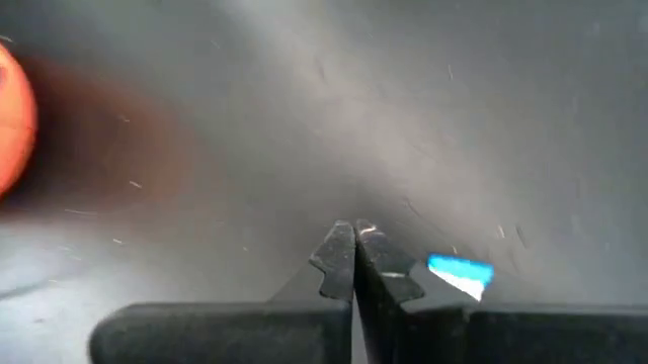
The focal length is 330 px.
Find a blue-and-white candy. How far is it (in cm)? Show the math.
Pixel: (462, 273)
Edges: (434, 253), (487, 284)
Size in pixels = sqrt((487 - 434)**2 + (284 - 253)**2) = 61 px
Real size ~ 3.3 cm
Depth = focal length * real size / size in pixels = 330 * 3.3 / 61 = 17.9 cm
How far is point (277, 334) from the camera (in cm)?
3.4
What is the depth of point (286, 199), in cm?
20.5
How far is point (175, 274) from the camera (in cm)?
21.3
